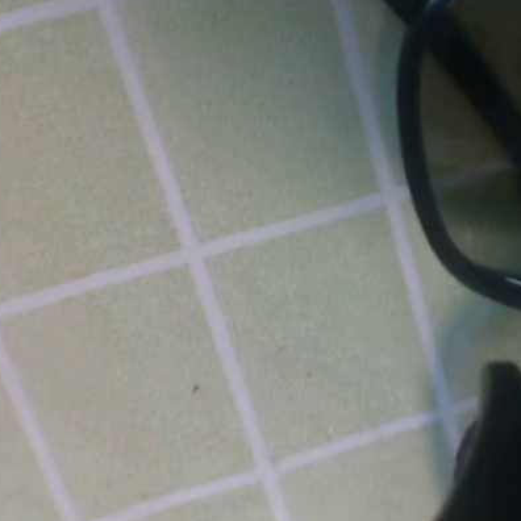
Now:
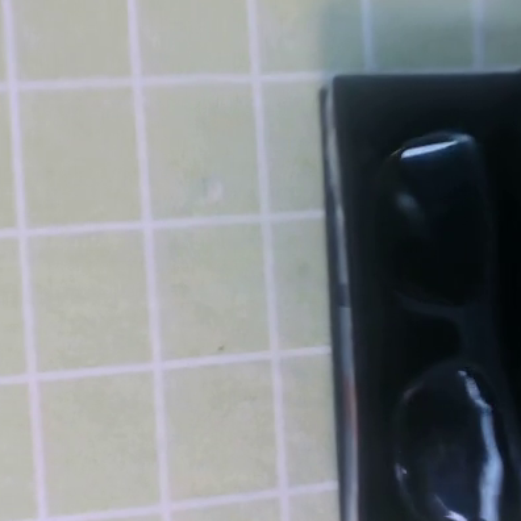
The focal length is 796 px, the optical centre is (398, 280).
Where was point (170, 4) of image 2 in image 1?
out of view
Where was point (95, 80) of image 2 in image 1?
out of view
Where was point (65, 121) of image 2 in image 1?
out of view
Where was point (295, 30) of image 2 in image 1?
out of view
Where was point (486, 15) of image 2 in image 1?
out of view
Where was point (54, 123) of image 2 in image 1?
out of view
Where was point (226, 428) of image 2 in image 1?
out of view
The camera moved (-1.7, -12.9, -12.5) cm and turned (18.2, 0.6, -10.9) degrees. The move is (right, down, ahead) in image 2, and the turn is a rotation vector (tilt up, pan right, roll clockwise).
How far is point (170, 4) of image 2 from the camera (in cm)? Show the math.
Match in image 1: out of view, so can't triangulate
Depth by eye ≈ 28.6 cm
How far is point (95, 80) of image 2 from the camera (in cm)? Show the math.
Match in image 1: out of view, so can't triangulate
Depth by eye ≈ 28.3 cm
